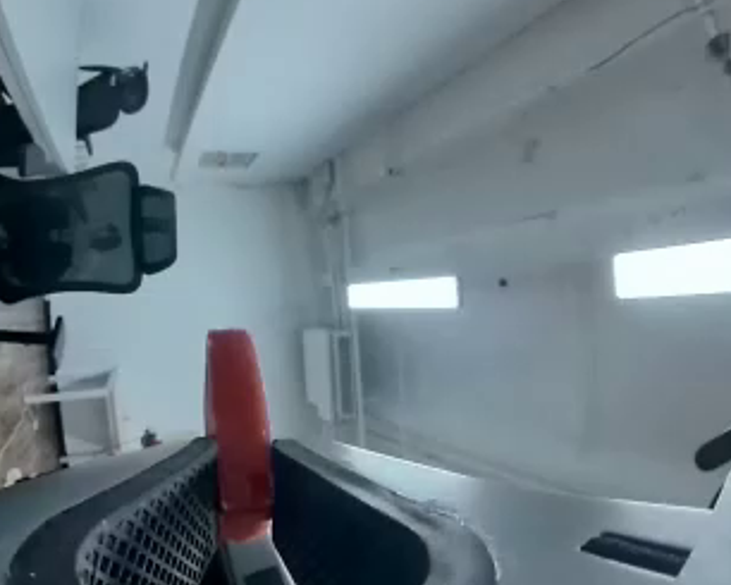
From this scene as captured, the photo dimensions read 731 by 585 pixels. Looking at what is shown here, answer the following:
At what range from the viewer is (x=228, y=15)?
58.88 inches

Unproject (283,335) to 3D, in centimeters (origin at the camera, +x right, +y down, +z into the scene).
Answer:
(-98.0, 53.7, 435.3)

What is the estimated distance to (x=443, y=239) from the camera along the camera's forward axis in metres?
3.14

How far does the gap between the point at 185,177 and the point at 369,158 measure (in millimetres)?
2023

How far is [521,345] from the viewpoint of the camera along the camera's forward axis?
2.72m

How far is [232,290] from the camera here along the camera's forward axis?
4002 mm

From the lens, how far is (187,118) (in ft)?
8.09

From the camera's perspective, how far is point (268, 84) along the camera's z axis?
7.098ft

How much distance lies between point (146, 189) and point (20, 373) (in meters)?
2.22

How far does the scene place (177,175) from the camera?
11.157 ft

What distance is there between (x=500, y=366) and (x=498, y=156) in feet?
5.03

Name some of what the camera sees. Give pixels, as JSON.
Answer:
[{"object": "meat", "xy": [232, 385]}]

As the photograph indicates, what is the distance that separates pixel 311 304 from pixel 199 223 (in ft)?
5.69

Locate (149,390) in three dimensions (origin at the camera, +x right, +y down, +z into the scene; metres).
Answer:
(-2.259, 1.127, 3.369)

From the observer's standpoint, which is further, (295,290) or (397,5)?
(295,290)

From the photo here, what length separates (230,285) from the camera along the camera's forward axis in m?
3.98

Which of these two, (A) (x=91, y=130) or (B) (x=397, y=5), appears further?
(B) (x=397, y=5)

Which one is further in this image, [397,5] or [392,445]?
[392,445]
